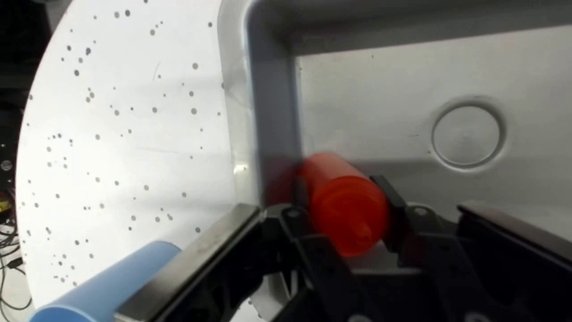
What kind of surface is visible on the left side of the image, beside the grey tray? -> A white surface with dark specks
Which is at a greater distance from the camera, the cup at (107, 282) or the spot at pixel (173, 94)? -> The spot at pixel (173, 94)
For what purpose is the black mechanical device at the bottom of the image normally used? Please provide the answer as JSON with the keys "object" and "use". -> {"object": "gripper", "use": "grasping and moving items"}
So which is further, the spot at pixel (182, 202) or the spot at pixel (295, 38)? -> The spot at pixel (295, 38)
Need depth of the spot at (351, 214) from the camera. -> 136 millimeters
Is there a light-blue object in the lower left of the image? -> Yes, a light-blue object is visible in the lower left.
